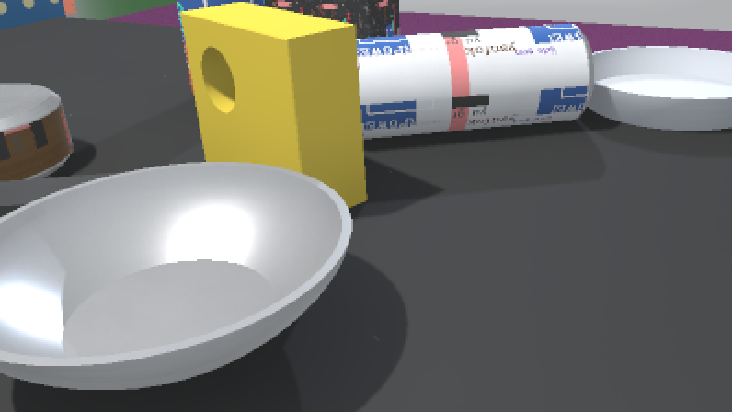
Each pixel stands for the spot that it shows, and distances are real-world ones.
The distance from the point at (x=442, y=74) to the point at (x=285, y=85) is 4.2 in.
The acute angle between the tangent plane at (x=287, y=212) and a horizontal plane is 49 degrees.
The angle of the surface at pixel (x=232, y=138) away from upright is 0 degrees.
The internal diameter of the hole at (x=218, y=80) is 1.2 in.
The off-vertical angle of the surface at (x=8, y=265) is 39 degrees.
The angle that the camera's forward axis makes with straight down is 64 degrees.
